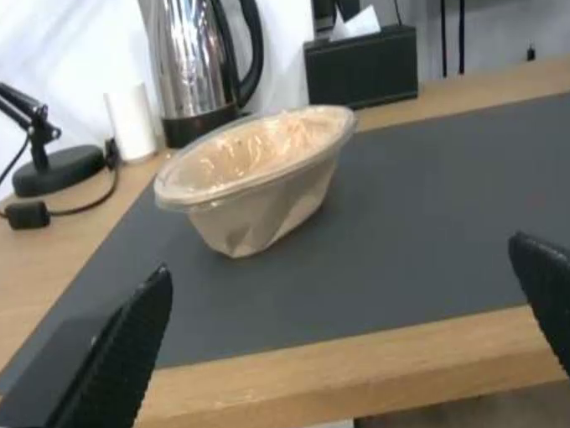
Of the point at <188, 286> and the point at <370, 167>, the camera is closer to the point at <188, 286>.
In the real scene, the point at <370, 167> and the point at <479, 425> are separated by 104.9 centimetres, point to point.
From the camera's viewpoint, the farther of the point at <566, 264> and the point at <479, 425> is the point at <479, 425>.
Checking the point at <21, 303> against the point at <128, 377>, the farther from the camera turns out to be the point at <21, 303>.
